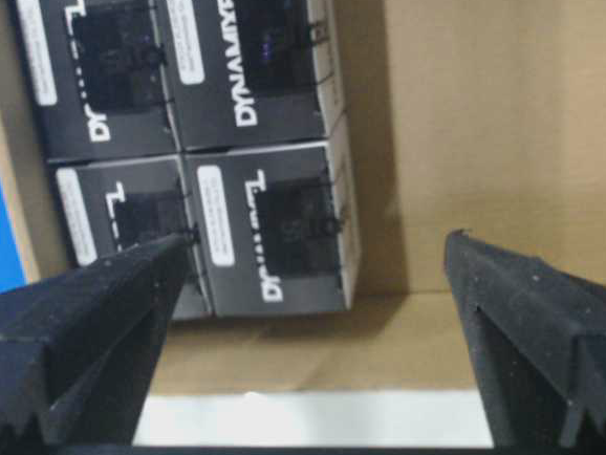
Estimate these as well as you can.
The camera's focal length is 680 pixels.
Prompt: The spot at (202,29) closer than the spot at (351,209)? Return JSON.
Response: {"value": true}

Prompt: Which lies at the greater depth: the spot at (490,133) or the spot at (424,387)? Return JSON.
Response: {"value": "spot at (490,133)"}

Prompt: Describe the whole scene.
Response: Four small dark boxes with white lettering and white label strips are packed together in two rows on a tan, cardboard-like surface. Two black gripper fingers reach in from the lower left and right. A bit of blue shows at the left edge, and a white strip runs along the bottom.

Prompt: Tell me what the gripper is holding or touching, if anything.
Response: Nothing is held between the fingers

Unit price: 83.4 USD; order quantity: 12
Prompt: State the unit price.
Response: The unit price is 83.4 USD.

Prompt: Is the black box at (275,229) in excess of 14 centimeters from the lens? Return JSON.
Response: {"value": true}

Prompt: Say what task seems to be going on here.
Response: The gripper seems to be picking or placing small packaged boxes in a cardboard container.

